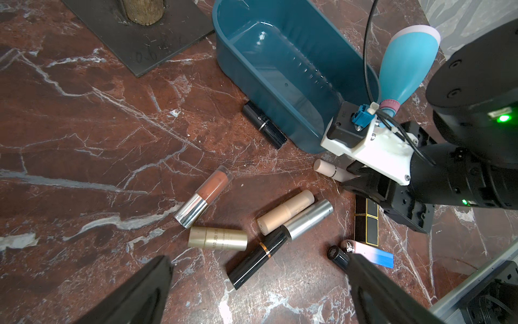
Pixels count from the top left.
Q1. please estimate depth for the trunk
A1. 22.9 cm

Q2. Could you figure out which of the storage box and the small black cap is farther away?
A2. the storage box

Q3. Next, the distance between the storage box located at (279, 70) and the trunk located at (143, 11).
A3. 20.0 cm

Q4. Which is at less depth: the gold lipstick located at (217, 238) or the dark plate?
A4. the gold lipstick

Q5. Depth-wise, which is further back, the pale lipstick located at (332, 169) or the marble table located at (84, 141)?
A5. the pale lipstick

